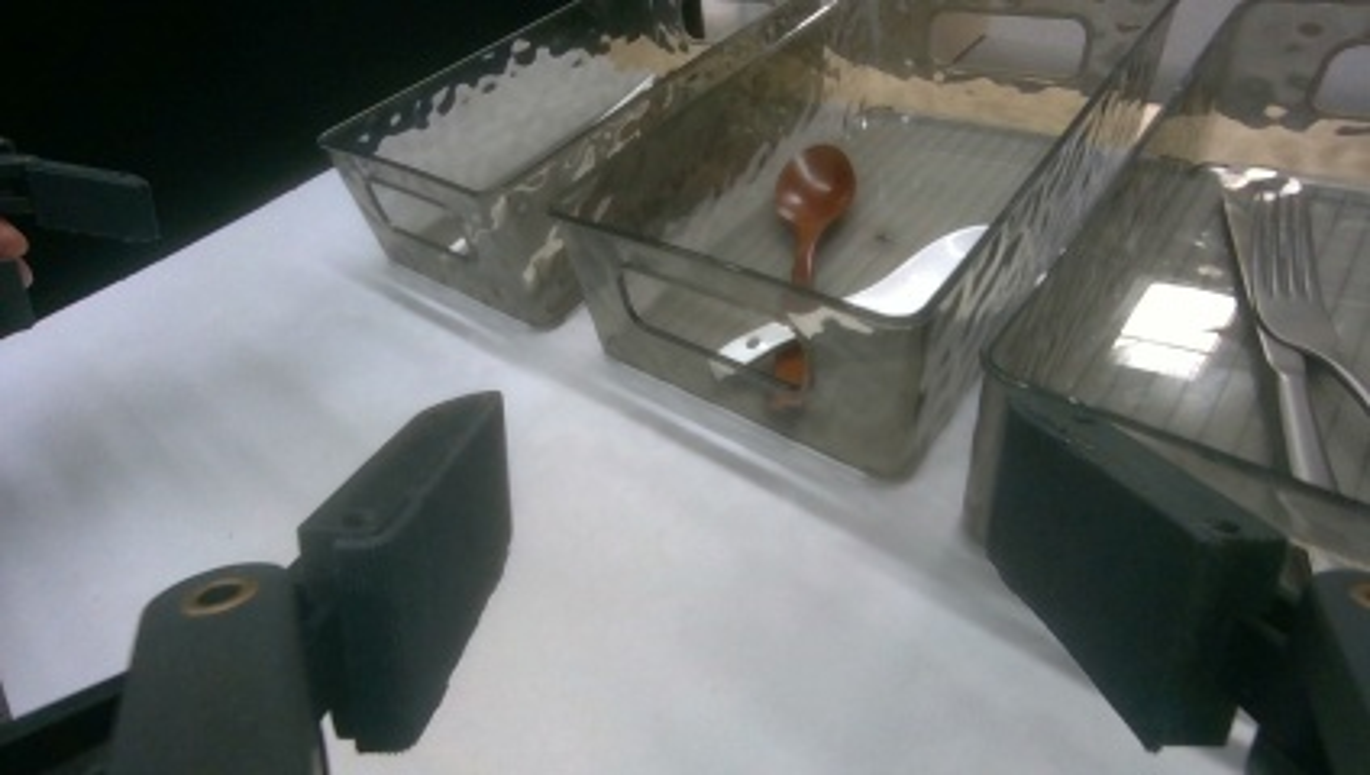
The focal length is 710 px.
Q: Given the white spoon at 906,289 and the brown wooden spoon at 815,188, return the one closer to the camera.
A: white spoon
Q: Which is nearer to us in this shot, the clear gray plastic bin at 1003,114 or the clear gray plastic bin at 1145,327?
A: clear gray plastic bin at 1145,327
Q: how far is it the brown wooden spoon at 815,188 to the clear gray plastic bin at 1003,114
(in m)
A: 0.135
